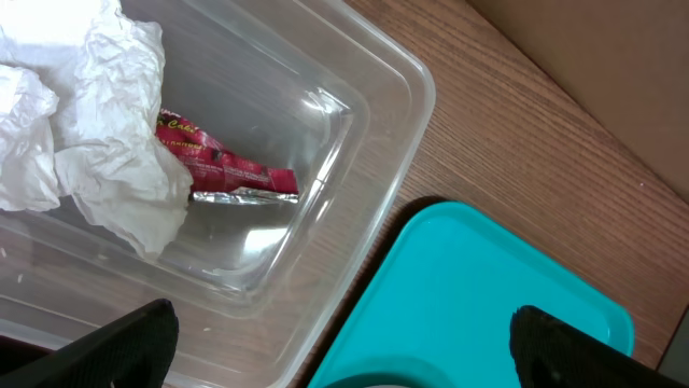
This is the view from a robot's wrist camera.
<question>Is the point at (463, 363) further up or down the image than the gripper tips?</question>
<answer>In the image, the point at (463, 363) appears further down.</answer>
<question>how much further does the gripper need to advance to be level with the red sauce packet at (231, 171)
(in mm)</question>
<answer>About 132 millimetres.</answer>
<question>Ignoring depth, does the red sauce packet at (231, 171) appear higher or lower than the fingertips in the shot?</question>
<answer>In the shot, the red sauce packet at (231, 171) appears higher than the fingertips.</answer>
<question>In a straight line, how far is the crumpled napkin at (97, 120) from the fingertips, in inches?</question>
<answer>I'd put it at 7.2 inches.</answer>
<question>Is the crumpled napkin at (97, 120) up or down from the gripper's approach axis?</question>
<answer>Move the gripper up.</answer>
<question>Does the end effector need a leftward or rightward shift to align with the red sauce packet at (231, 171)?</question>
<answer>Pretty sure it's left.</answer>
